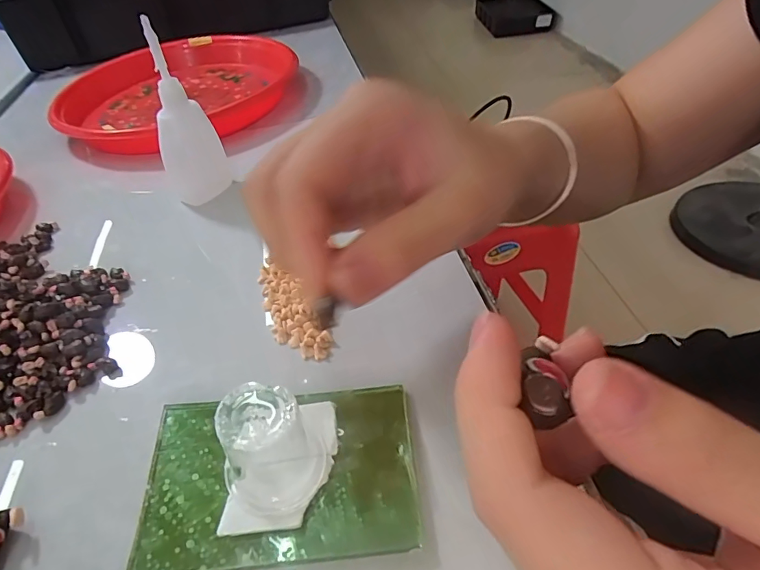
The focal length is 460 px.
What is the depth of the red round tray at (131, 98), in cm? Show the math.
Endpoints: (50, 125), (299, 63)
Real span ~ 26.1 cm
Span in the image = sqrt((299 - 50)**2 + (125 - 63)**2) = 257 px
Distance = focal length * real span / span in the image = 460 * 26.1 / 257 = 46.7 cm
